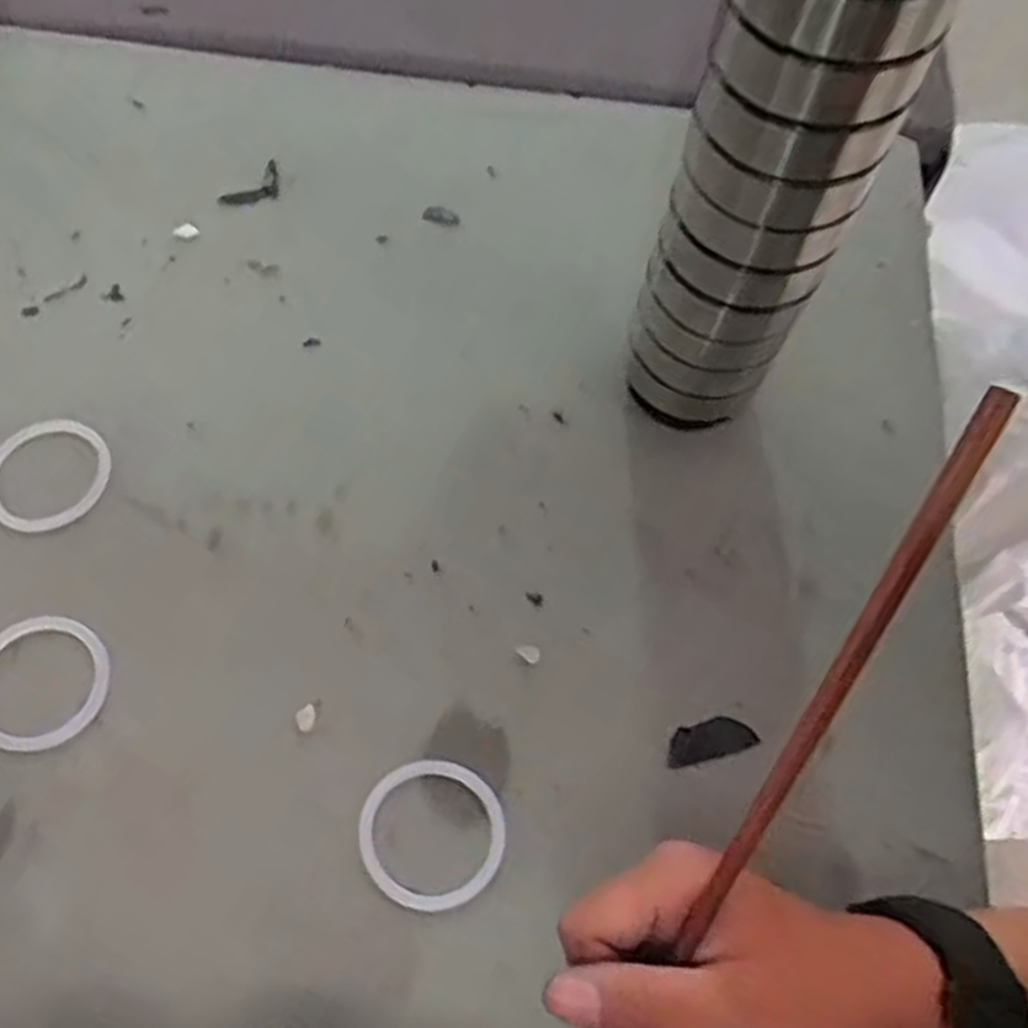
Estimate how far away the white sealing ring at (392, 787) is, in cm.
35.8
